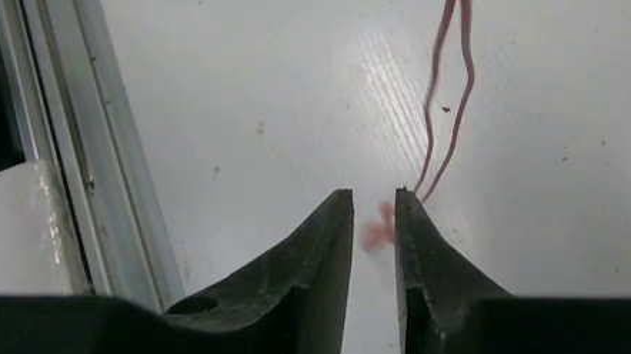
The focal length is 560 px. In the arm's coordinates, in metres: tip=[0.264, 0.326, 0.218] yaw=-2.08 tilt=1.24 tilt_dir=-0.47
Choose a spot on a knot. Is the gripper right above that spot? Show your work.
Knot: pixel (376, 234)
Where the gripper would land: (424, 283)
Gap right in the image ≈ -0.029 m
Gap up in the image ≈ 0.030 m
Image right, in the arm's axes = (cos(yaw), sin(yaw)) = (cos(-2.08), sin(-2.08)) = (-0.487, -0.873)
Image up, in the arm's axes = (-sin(yaw), cos(yaw)) = (0.873, -0.487)
Move = gap right × image right + gap up × image up = -0.029 × (-0.487, -0.873) + 0.030 × (0.873, -0.487) = (0.040, 0.011) m
New position = tip + move = (0.264, 0.326) + (0.040, 0.011) = (0.304, 0.337) m
Length of the move = √(0.040² + 0.011²) = 0.041 m
Lined up (within 0.02 m)? 0.041 ≥ 0.02, so no
